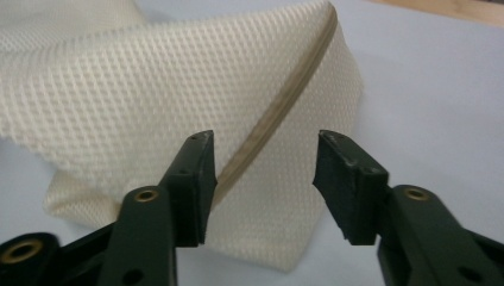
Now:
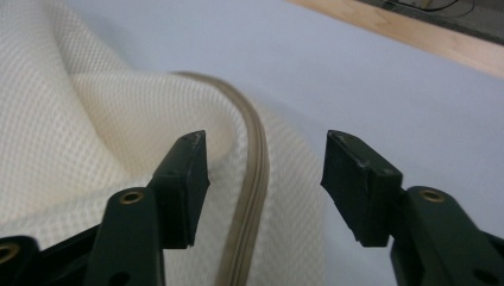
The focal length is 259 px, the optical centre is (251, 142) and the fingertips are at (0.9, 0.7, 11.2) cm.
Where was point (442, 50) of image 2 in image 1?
[447, 13]
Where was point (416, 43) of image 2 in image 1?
[422, 8]
